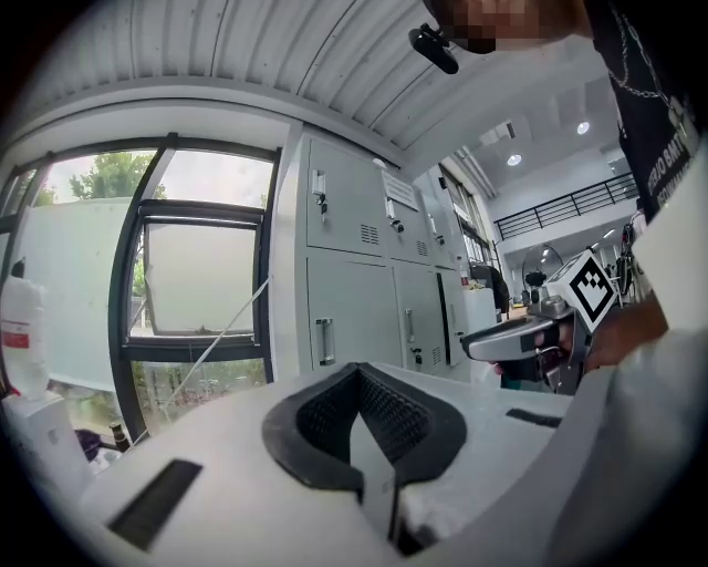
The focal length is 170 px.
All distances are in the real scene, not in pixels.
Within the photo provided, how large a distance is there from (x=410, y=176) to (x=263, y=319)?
80.87 inches

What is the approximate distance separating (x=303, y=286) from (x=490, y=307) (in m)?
1.27

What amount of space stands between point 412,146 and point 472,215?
4.16 meters

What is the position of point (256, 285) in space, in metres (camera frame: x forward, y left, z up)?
(0.967, 0.629, -0.016)

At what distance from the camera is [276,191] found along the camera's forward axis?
1.04 meters

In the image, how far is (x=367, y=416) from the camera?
90 millimetres

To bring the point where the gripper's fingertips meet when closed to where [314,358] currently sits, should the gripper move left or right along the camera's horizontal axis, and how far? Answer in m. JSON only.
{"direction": "left", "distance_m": 0.101}

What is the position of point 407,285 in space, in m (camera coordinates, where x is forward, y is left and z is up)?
(0.585, -0.187, -0.009)

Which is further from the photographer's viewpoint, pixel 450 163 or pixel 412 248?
pixel 450 163

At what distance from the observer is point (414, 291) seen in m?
0.60

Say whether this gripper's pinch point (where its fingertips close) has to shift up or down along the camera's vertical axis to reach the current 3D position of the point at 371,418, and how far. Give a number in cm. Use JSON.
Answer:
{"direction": "down", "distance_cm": 3.0}

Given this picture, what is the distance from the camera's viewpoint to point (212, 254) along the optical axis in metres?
0.90

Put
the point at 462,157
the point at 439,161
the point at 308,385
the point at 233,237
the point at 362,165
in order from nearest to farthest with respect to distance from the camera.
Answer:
the point at 308,385, the point at 362,165, the point at 233,237, the point at 439,161, the point at 462,157

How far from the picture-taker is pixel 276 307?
639 millimetres

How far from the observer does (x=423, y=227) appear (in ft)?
2.42

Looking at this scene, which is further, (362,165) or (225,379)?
(225,379)

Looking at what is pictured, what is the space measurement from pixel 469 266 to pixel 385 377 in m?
2.68

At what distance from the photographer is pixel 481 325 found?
0.84m

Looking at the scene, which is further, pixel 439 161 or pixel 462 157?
pixel 462 157

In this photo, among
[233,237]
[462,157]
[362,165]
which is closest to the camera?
[362,165]

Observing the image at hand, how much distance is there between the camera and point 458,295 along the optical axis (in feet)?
2.66

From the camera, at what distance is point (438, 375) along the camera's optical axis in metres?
0.60

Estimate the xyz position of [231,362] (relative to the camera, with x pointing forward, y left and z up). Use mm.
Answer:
(823, 752, -487)

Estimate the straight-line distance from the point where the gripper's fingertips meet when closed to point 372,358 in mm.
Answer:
368

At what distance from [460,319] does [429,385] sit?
2.887ft

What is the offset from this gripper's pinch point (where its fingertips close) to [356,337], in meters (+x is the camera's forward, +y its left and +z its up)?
(0.317, 0.005, -0.090)

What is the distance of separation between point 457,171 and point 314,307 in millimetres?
5951
